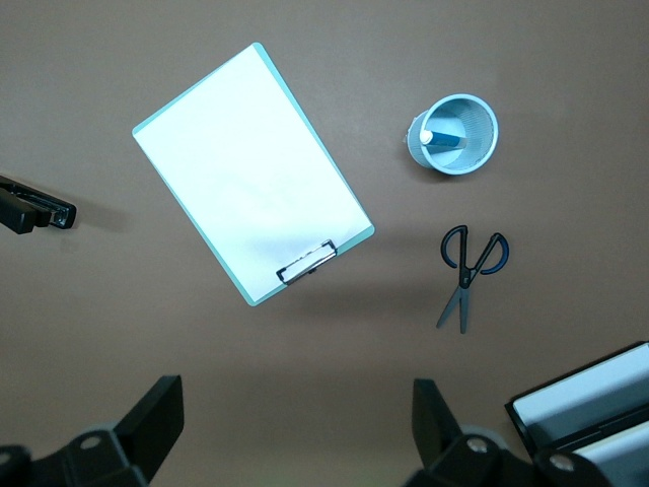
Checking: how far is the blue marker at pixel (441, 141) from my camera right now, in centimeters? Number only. 46.4
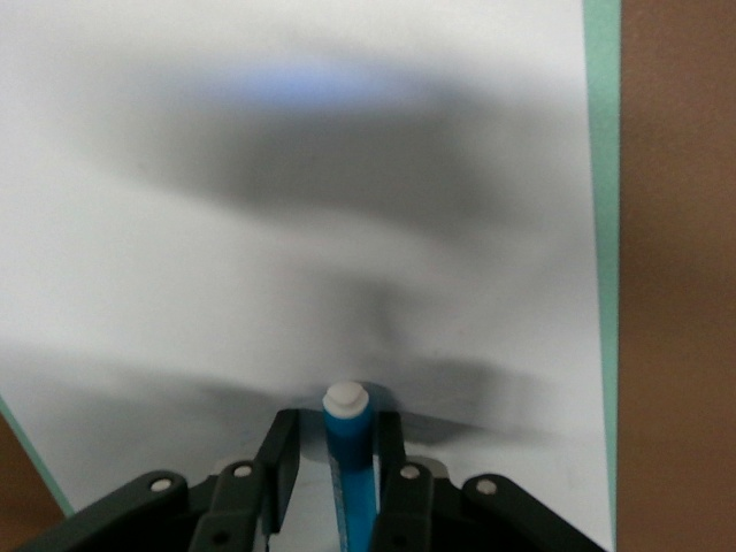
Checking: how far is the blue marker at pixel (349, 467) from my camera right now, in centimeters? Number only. 14.7
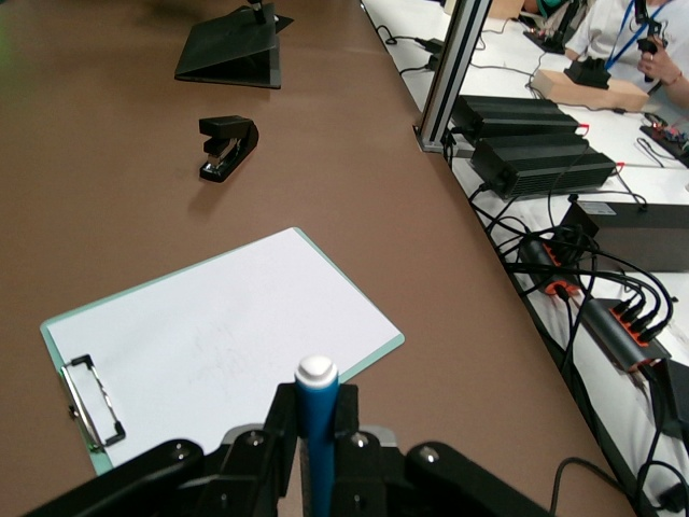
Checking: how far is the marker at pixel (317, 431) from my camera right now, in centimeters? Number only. 14.6
